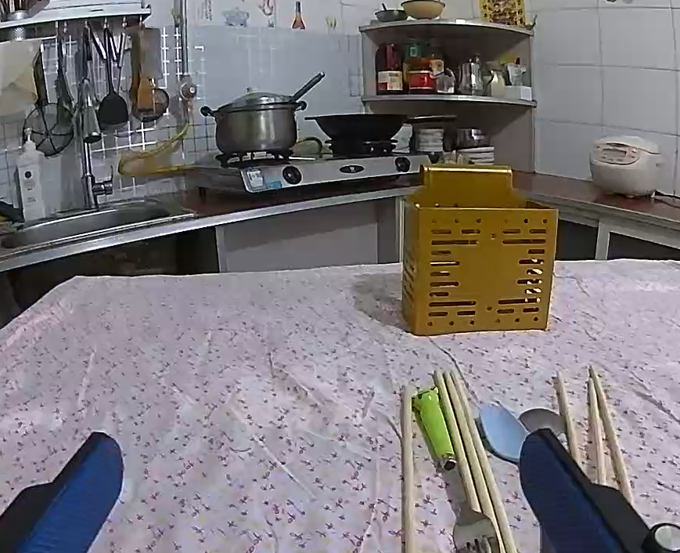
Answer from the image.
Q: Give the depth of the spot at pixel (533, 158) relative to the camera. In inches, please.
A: 77.3 inches
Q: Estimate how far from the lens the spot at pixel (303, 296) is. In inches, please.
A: 22.6 inches
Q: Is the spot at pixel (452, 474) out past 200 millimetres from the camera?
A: Yes
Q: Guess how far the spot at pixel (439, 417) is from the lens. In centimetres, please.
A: 33.0 centimetres
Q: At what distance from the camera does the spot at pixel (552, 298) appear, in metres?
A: 0.563 metres
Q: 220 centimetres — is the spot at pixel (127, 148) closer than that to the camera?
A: Yes
